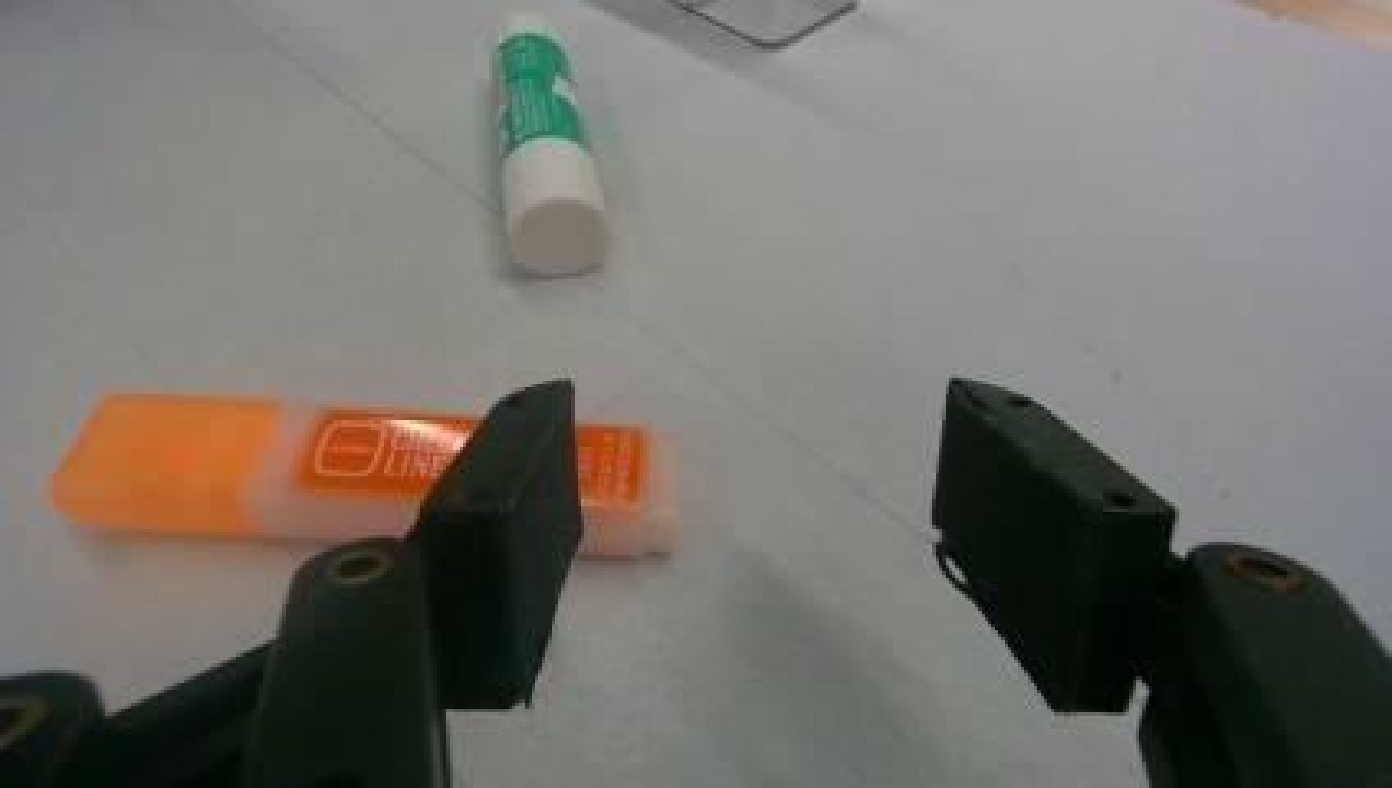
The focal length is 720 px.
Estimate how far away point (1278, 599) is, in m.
0.06
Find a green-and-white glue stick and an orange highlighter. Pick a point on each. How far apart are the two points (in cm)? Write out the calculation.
Green-and-white glue stick: at (543, 139), depth ≈ 18.4 cm
Orange highlighter: at (261, 471), depth ≈ 13.2 cm
Difference in the image plane ≈ 9.0 cm
Depth difference = 18.4 - 13.2 = 5.2 cm
Straight-line distance = √(difference in the image plane² + depth difference²) = √(9.0² + 5.2²) = 10.4 cm
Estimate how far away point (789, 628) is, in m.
0.14
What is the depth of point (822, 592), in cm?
14.0
